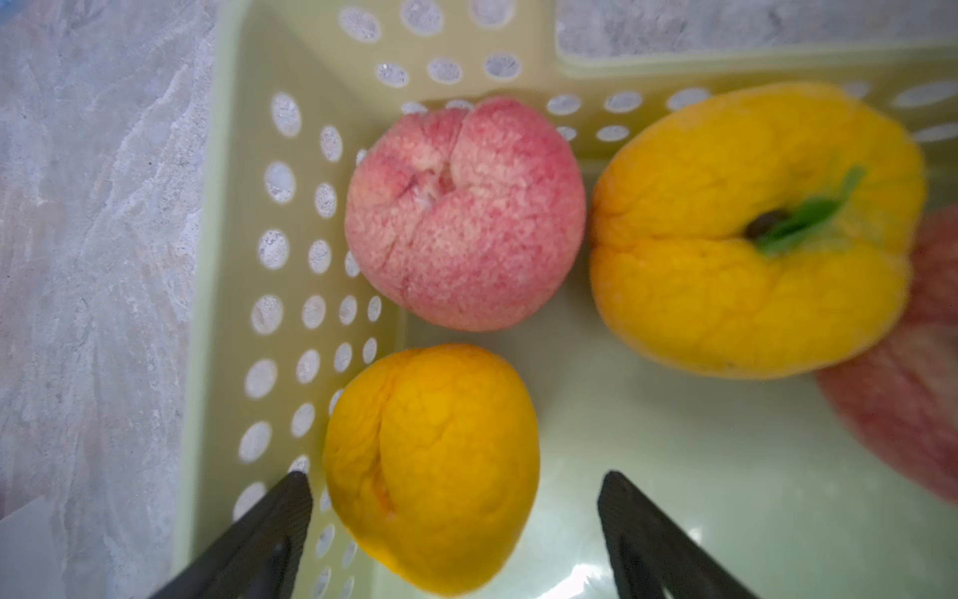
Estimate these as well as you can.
Q1. From the viewpoint of someone facing the lens, which side is the green leaf at column 807, row 219 on when compared to the small yellow peach at column 433, row 467, right or left?
A1. Left

Q2. Which direction, left or right, would the green leaf at column 807, row 219 travel in this view if relocated farther from the gripper on the same side?
A2. Right

Q3. With 12 o'clock as straight ahead, which is closer to the direction of the pale green perforated basket at column 290, row 217 for a viewer in front of the camera looking back at it: 9 o'clock or 3 o'clock?
A3. 3 o'clock

Q4. If one sentence says the pale green perforated basket at column 290, row 217 is not left of centre and another says the pale green perforated basket at column 290, row 217 is not right of centre, which sentence is wrong, the first or the second?
A4. The first

